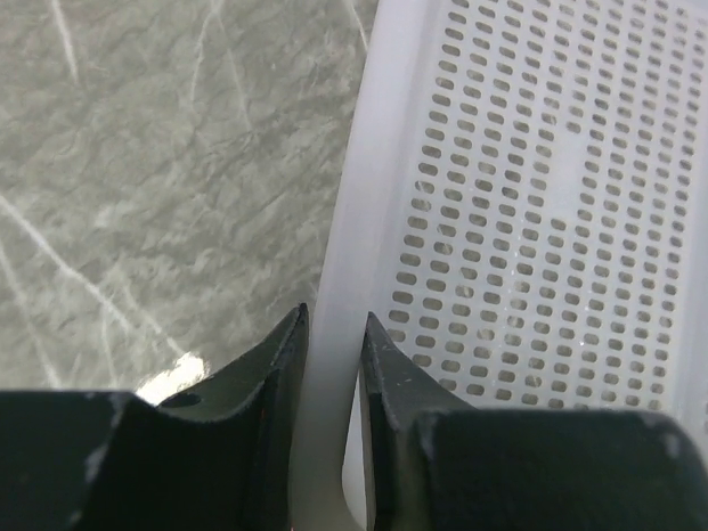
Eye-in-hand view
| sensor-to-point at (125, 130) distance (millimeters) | 215 |
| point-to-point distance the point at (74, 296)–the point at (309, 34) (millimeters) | 178 |
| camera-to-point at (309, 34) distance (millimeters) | 241 |
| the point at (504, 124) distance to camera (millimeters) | 258 |
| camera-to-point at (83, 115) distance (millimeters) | 212 |
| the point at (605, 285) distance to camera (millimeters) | 260 |
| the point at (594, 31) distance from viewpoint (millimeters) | 276 |
